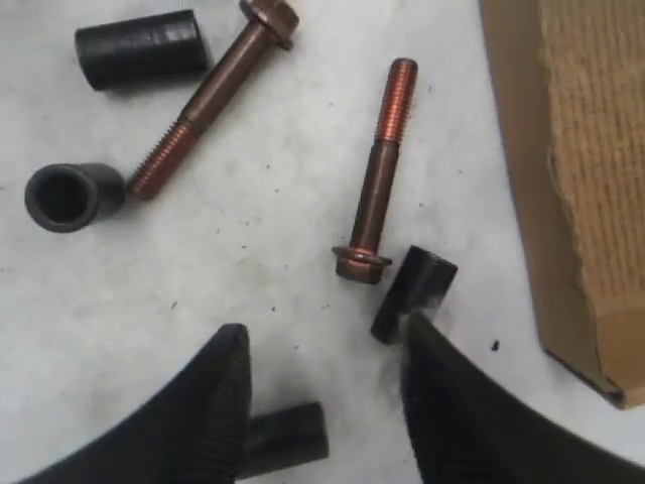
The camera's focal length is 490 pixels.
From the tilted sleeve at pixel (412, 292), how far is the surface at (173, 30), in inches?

4.6 in.

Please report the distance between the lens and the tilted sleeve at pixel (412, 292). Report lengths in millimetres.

175 mm.

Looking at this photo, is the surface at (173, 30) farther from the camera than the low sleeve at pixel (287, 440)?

No.

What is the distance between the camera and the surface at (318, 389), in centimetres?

18.6 cm.

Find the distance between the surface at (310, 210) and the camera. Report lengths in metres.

0.178 m.

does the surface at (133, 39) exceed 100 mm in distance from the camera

Yes.

